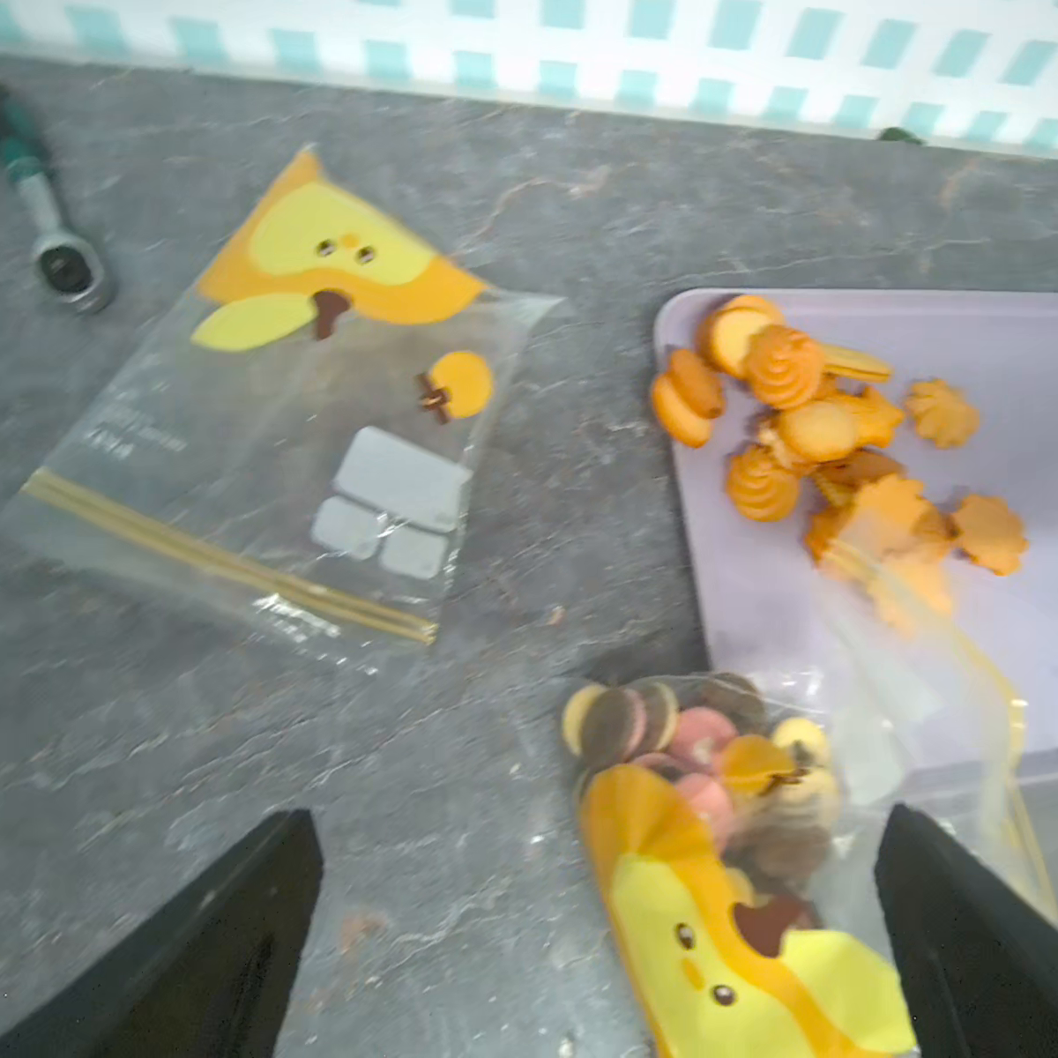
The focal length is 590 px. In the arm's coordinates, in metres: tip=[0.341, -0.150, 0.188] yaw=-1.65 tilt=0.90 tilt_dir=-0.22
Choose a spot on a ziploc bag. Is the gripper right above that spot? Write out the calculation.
Ziploc bag: at (258, 479)
Where the gripper would land: (521, 814)
Gap right in the picture ≈ -0.119 m
Gap up in the picture ≈ 0.122 m
Picture right, in the arm's axes = (cos(yaw), sin(yaw)) = (cos(-1.65), sin(-1.65)) = (-0.079, -0.997)
Picture up, in the arm's axes = (-sin(yaw), cos(yaw)) = (0.997, -0.079)
Move = gap right * picture right + gap up * picture up = -0.119 * (-0.079, -0.997) + 0.122 * (0.997, -0.079) = (0.131, 0.109) m
Goal = tip + move = (0.341, -0.150) + (0.131, 0.109) = (0.472, -0.041) m
Distance to move = sqrt(0.131^2 + 0.109^2) = 0.170 m
Lined up (within 0.02 m)? 0.170 >= 0.02, so no
